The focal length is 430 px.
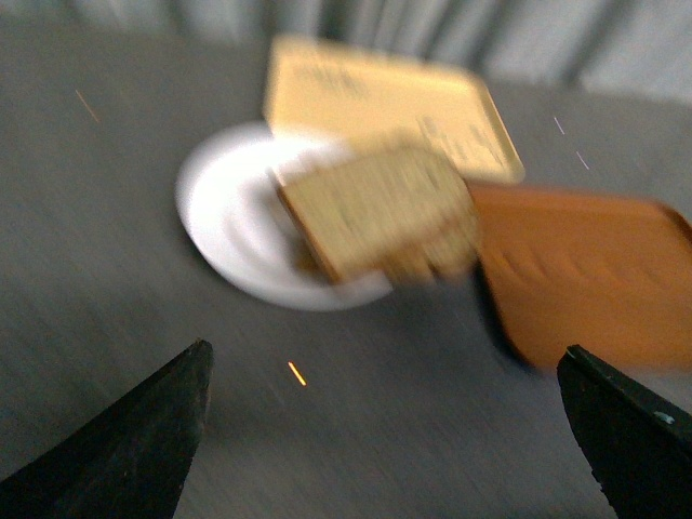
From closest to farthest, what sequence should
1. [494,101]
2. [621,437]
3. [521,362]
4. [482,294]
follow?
[621,437], [521,362], [482,294], [494,101]

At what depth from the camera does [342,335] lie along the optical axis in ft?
1.125

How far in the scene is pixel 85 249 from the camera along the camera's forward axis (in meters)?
0.365

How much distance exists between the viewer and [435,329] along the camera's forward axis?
362mm

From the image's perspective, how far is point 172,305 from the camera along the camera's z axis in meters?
0.342

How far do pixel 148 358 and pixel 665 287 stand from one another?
19.46 inches

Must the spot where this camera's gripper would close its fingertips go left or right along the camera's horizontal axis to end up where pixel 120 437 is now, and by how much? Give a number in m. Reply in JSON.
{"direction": "left", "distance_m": 0.045}

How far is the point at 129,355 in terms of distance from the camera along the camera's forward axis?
1.023 ft

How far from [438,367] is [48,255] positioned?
333 millimetres

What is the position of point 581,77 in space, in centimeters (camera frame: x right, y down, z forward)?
(38.5, -30.8, 69.8)

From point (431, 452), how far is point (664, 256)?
378 millimetres

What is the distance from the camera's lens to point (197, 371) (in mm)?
90

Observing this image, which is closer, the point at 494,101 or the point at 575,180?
the point at 575,180

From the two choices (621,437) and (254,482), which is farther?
(254,482)

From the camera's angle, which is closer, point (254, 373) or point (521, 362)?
point (254, 373)

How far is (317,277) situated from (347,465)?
15.0cm

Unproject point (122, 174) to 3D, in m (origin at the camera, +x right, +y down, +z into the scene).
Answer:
(-0.225, -0.092, 0.433)

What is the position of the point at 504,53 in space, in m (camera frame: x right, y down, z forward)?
(0.244, -0.327, 0.659)

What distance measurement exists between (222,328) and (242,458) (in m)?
0.101

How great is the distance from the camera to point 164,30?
59.5cm

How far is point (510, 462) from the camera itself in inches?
11.71

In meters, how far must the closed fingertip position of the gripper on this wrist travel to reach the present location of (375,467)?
0.211

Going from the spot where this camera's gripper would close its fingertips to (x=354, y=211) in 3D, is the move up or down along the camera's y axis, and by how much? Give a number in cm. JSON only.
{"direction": "up", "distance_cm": 6.3}

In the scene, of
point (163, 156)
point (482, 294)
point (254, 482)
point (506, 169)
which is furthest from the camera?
point (506, 169)

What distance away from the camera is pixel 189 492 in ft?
0.839

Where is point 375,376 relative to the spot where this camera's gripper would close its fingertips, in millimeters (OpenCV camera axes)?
(14, 62, 224)

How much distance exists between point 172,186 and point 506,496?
392mm
